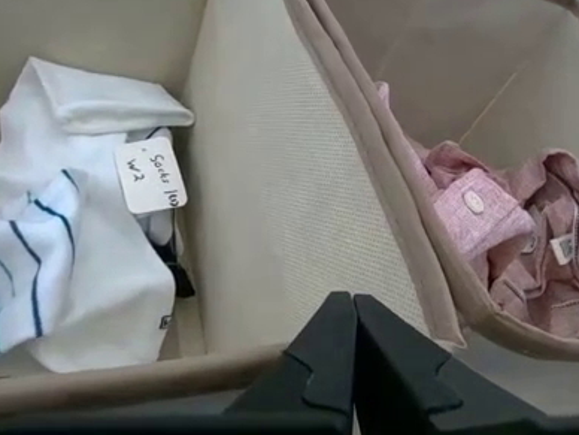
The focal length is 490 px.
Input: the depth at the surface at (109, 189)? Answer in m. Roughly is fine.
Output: approx. 0.29 m
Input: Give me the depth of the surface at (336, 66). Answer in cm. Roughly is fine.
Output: approx. 20 cm
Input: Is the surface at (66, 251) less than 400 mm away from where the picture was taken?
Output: yes
